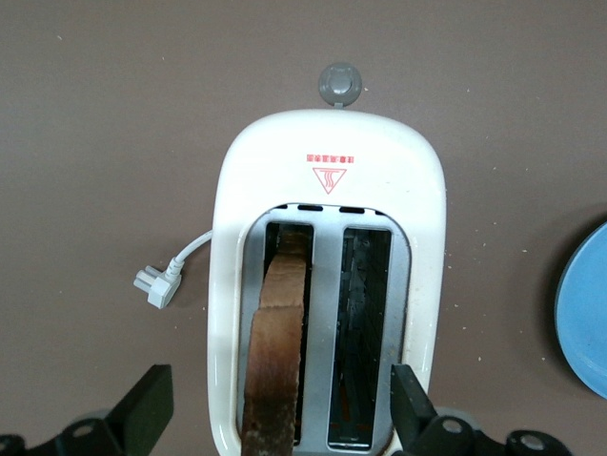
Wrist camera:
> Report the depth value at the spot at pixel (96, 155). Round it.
Around 36 centimeters.
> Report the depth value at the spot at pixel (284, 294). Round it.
Around 16 centimeters.
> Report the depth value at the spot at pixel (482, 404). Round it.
Around 37 centimeters.
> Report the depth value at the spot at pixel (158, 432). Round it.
Around 14 centimeters.
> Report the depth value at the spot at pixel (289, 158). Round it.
Around 19 centimeters.
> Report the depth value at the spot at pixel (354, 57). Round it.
Around 34 centimeters.
